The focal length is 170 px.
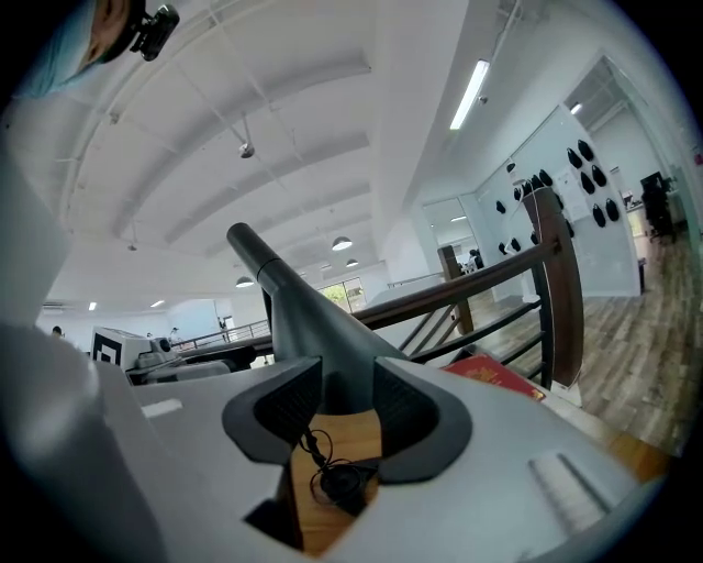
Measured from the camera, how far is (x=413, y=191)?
2150 mm

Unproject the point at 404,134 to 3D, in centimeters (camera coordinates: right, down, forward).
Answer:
(64.0, -160.6, 148.6)

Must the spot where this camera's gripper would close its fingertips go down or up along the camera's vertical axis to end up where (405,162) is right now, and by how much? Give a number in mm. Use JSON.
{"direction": "up", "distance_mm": 1481}

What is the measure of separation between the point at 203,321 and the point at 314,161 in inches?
260.87

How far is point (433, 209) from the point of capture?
3.23 metres

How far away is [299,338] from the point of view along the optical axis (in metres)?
0.16

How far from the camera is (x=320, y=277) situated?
19.928ft

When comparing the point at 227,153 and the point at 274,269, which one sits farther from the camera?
the point at 227,153

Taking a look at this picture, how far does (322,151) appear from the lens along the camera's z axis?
8.682ft

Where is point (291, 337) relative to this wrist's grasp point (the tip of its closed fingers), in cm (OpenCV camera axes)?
(-5.1, 0.9, 5.4)

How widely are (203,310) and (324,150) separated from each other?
6795 mm

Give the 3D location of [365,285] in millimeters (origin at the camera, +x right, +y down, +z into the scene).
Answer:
(612, 311, 5933)

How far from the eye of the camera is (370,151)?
2.90m

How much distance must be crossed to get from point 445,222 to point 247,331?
7.50m

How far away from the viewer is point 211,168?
2.02 meters

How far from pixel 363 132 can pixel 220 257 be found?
5.40 meters

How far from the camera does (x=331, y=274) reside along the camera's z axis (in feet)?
19.83

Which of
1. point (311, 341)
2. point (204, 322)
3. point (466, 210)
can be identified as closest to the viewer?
point (311, 341)

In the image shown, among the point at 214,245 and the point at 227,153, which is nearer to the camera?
the point at 227,153

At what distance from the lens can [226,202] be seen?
2919 mm

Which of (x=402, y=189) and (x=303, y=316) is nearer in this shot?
(x=303, y=316)

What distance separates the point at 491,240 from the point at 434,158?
2349 mm

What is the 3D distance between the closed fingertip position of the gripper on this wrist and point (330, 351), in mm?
47

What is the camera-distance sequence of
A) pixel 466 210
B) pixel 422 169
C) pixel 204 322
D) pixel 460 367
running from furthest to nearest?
pixel 204 322, pixel 466 210, pixel 422 169, pixel 460 367

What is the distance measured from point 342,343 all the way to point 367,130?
352.9 cm

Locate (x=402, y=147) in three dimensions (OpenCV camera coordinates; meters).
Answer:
(0.665, -1.575, 1.678)

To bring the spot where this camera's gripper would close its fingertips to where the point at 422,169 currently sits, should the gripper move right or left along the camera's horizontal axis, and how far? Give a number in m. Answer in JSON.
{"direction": "right", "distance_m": 0.875}
